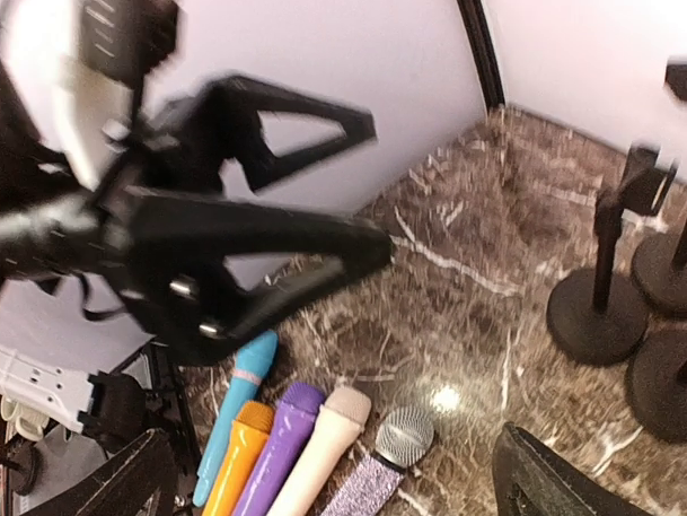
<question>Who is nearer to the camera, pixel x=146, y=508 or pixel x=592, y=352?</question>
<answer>Pixel x=146, y=508.</answer>
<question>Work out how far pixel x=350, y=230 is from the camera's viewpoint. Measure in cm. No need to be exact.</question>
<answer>Around 11 centimetres.</answer>
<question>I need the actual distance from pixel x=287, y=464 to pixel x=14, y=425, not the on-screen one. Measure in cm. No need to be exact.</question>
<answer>Around 61 centimetres.</answer>
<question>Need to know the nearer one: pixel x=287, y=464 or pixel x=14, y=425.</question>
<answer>Pixel x=287, y=464.</answer>
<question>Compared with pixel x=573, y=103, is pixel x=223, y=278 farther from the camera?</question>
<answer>Nope.</answer>
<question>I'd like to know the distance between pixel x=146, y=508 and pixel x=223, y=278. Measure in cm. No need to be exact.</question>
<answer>Around 7 centimetres.</answer>
